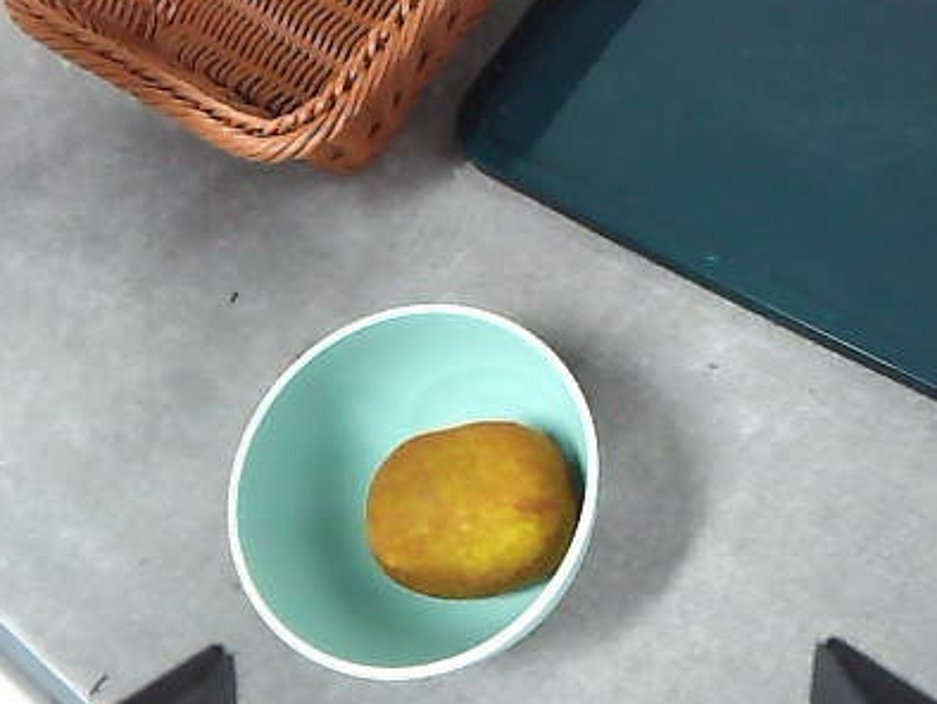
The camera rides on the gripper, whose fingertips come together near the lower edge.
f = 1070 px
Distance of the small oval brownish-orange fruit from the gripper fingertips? 0.208 m
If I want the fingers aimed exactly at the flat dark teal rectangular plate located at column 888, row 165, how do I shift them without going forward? 0.130 m right, then 0.018 m up
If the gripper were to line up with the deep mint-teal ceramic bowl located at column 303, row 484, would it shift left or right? left
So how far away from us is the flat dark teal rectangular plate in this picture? 0.383 m
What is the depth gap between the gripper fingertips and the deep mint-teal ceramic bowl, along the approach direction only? 0.218 m
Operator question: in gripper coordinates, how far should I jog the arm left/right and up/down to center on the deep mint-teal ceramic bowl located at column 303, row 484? 0.073 m left, then 0.075 m down
